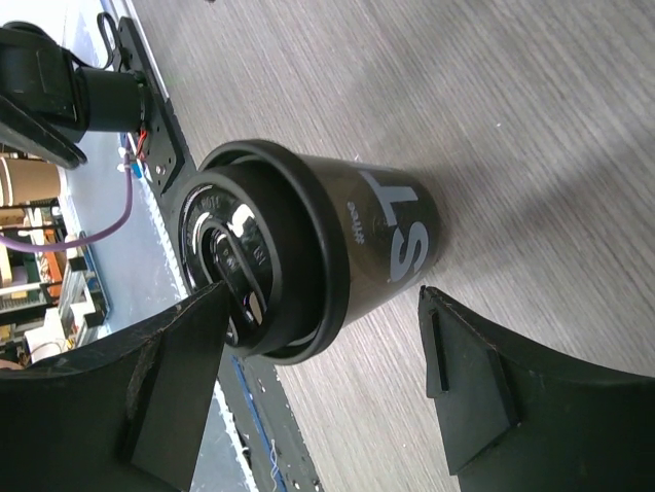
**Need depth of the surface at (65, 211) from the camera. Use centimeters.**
~82.8 centimeters

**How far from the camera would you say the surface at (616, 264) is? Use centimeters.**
~15.2 centimeters

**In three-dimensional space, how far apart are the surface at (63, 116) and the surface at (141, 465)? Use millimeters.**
~390 millimeters

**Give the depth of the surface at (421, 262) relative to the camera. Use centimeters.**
~18.7 centimeters

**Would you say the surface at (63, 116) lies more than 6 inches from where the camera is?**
Yes

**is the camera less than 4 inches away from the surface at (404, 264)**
No

